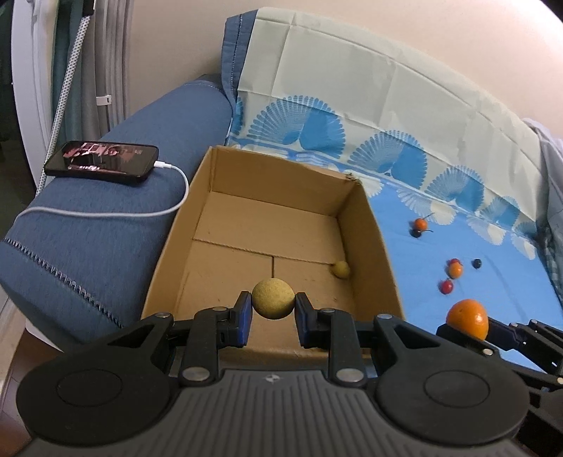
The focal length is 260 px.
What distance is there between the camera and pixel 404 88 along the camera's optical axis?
0.595 metres

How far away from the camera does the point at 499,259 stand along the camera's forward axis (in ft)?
2.072

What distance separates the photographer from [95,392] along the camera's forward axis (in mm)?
44

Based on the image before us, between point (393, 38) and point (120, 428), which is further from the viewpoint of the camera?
point (393, 38)

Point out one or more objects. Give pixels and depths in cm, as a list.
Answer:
- blue cloth [397, 225]: 61.9 cm
- small yellow fruit [341, 269]: 41.8 cm
- phone [102, 162]: 27.3 cm
- yellow ball [272, 299]: 13.9 cm
- box [378, 242]: 36.9 cm

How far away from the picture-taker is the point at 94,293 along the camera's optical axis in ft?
0.654

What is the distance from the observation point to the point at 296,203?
0.519 m

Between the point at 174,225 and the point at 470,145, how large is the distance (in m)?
0.903

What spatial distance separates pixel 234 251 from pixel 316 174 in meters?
0.204

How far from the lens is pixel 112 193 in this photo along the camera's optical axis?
0.864 ft

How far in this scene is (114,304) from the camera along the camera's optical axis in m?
0.218

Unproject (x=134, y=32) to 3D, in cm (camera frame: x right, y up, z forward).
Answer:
(-52.0, 74.8, 64.1)

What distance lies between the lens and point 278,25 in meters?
0.529

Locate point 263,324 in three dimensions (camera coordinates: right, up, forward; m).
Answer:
(-0.016, -0.124, 0.346)

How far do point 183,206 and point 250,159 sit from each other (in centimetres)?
18.4

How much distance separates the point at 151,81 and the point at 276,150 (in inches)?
23.22

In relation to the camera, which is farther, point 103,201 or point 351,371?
point 103,201

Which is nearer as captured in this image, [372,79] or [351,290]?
[351,290]
